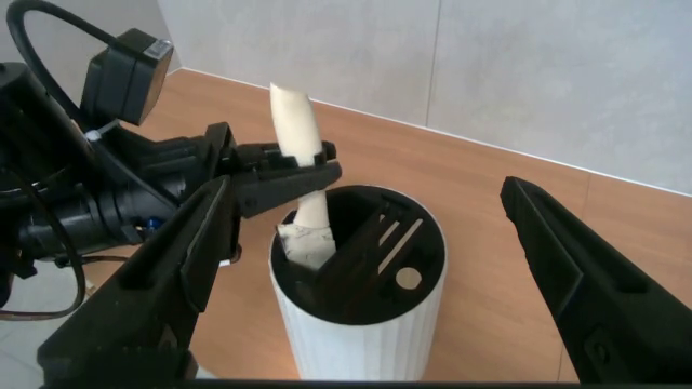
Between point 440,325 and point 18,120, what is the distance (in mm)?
424

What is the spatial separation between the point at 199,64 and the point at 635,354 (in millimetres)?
1144

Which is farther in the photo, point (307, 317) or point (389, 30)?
point (389, 30)

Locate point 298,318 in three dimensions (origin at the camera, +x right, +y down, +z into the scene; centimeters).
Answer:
(-3.6, 9.8, 27.6)

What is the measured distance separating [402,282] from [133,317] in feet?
0.78

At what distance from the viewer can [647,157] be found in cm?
54.1

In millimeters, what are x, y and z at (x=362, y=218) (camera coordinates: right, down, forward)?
(17, 24, 339)

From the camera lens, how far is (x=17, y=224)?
240mm

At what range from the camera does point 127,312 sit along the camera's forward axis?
0.226 feet

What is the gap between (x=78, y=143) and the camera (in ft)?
0.79

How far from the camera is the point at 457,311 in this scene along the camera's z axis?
0.43 meters

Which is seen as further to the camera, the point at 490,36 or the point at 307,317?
the point at 490,36

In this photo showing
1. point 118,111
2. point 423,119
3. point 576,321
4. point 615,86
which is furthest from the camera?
point 423,119

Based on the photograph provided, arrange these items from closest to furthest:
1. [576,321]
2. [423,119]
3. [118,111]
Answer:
1. [576,321]
2. [118,111]
3. [423,119]

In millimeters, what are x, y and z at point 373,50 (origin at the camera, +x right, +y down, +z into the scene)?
(55, -277, 684)

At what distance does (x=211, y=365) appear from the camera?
0.41 metres

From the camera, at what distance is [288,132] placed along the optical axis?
261 mm

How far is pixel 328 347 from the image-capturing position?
27.8 cm

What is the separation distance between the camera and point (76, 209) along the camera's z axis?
245 mm

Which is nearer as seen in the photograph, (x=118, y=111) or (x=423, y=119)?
(x=118, y=111)

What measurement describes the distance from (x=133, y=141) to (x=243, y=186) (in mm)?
89

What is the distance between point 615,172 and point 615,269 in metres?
0.63

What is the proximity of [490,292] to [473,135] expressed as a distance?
337 mm
